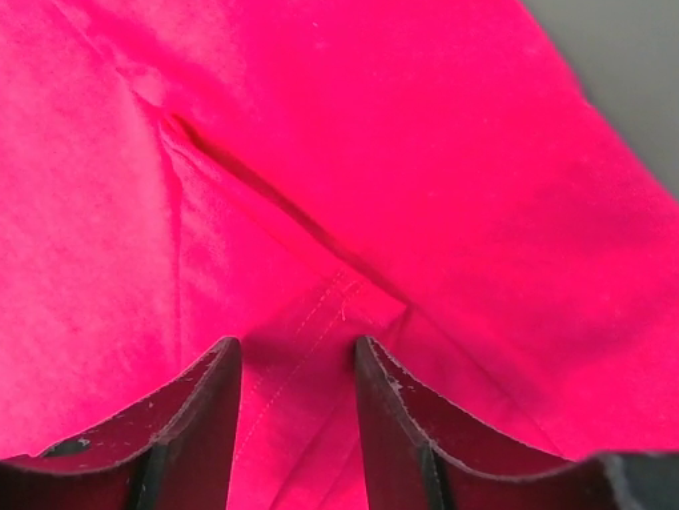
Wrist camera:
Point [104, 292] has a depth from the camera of 171 mm.
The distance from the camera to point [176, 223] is 162 mm.
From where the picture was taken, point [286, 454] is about 170 mm away.
